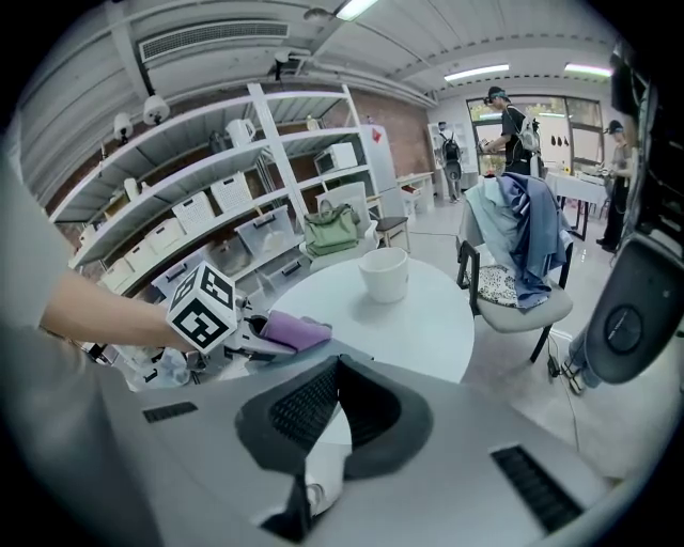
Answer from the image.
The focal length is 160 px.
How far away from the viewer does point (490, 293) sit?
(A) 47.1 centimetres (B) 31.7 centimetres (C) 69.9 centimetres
A
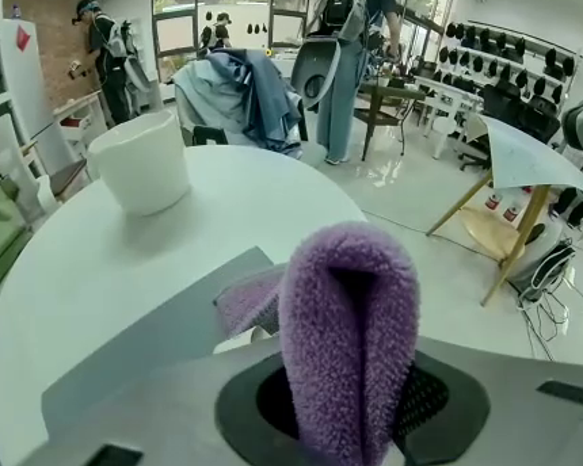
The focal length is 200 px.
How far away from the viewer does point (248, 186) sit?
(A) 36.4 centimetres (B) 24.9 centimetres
B
